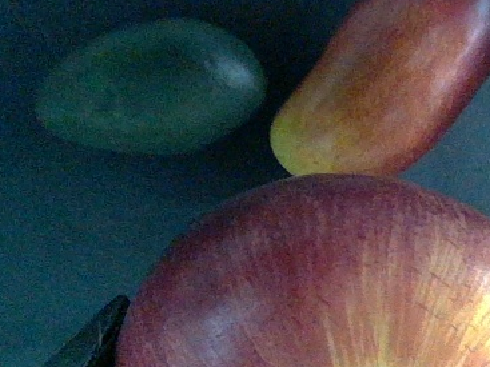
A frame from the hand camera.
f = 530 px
Query: In tool terms, how much left/right and up/down until the tool tip points at the apple, in inches? Tell me briefly.
Result: 0.1 inches left and 1.2 inches up, then it's aligned.
Query: Does the orange-red fruit appear on the left or right relative to the tool tip? Tell me briefly.
Result: For the orange-red fruit, it's right.
Query: Suppose you drive the end effector forward by 3 inches. Would you still come up short of the orange-red fruit? (yes/no)
Result: yes
Query: What is the forward (approach-axis) distance from the jaw tips to the green avocado, in inches? Tell me briefly.
Result: 5.2 inches forward.
Query: lateral offset of the green avocado from the gripper fingers, in inches? Tell me briefly.
Result: Roughly 2.6 inches left.
Query: What's the image-vertical offset of the orange-red fruit from the gripper's line in the wrist camera, in inches? Tell me briefly.
Result: A correction of 0.3 inches up.
